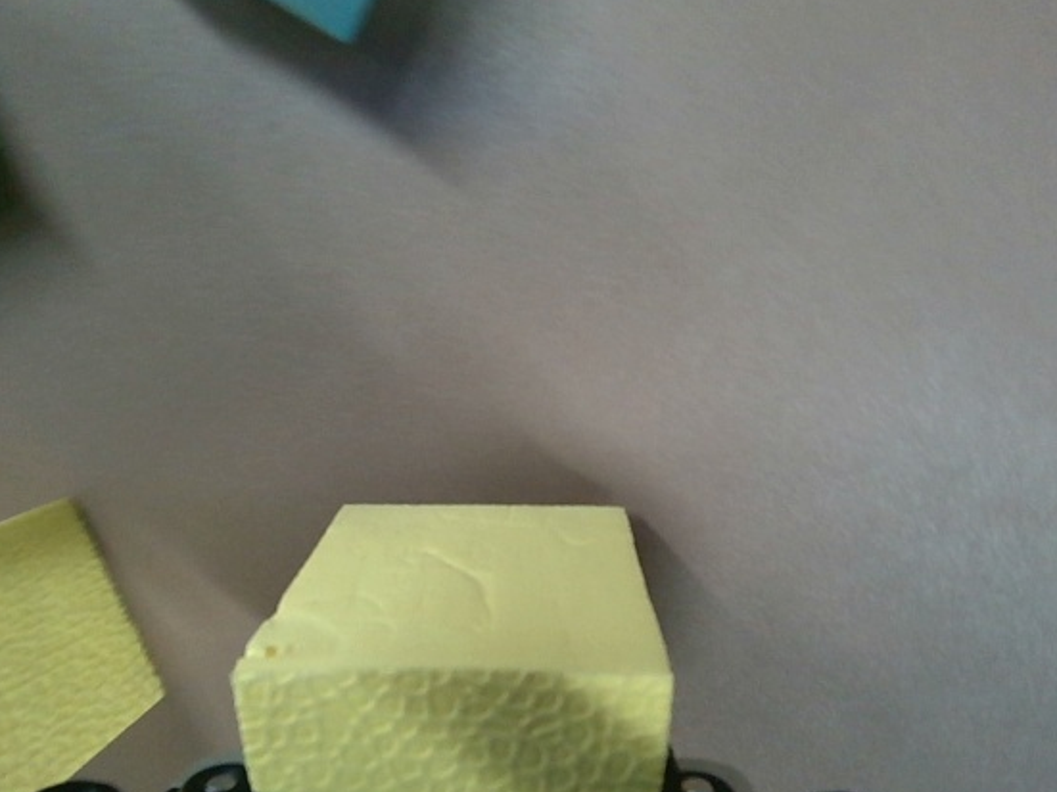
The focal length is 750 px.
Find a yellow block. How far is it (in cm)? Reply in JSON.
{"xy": [463, 624], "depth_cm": 11.0}
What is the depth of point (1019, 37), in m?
0.135
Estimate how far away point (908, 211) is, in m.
0.145
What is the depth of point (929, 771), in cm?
17.1
